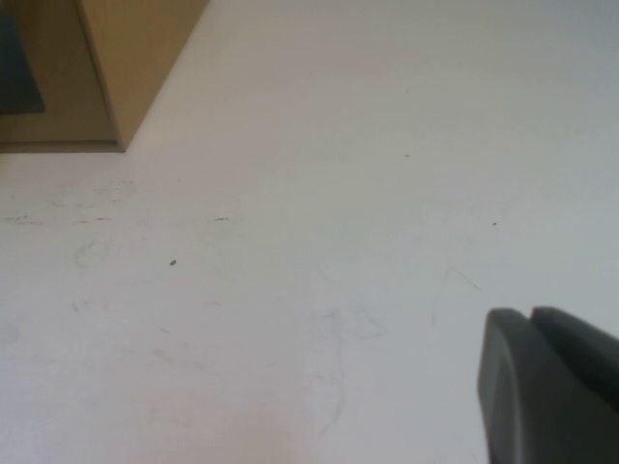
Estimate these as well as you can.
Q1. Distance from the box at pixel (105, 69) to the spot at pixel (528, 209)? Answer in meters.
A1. About 0.30 meters, straight-line.

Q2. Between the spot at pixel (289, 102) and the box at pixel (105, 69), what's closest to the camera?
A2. Should be the box at pixel (105, 69).

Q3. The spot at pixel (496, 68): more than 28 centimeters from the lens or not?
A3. yes

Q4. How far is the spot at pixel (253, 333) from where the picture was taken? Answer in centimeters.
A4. It's roughly 29 centimeters from the lens.

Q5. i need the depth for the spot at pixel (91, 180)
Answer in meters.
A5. Looks like 0.42 meters.

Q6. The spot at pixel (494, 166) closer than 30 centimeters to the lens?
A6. no

